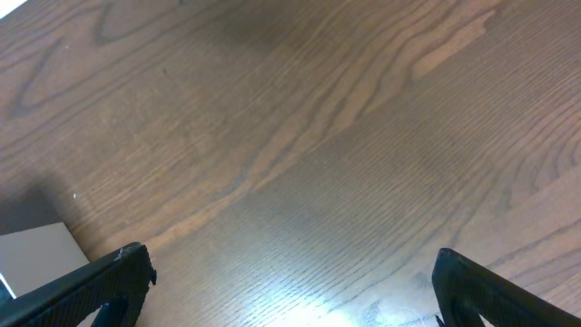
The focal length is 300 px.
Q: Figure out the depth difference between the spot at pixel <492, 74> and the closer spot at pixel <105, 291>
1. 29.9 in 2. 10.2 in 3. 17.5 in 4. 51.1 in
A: 2
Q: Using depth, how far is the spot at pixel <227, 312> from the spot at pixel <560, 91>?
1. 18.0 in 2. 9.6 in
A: 1
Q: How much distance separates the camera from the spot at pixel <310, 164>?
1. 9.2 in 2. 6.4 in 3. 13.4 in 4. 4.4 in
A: 3
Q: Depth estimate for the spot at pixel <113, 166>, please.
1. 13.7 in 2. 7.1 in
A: 1
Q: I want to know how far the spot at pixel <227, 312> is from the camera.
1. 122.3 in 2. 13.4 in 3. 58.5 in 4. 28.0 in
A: 2
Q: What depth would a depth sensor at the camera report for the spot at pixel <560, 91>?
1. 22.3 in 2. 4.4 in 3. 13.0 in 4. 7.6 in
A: 3
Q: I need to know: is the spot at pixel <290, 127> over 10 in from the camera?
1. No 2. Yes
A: 2
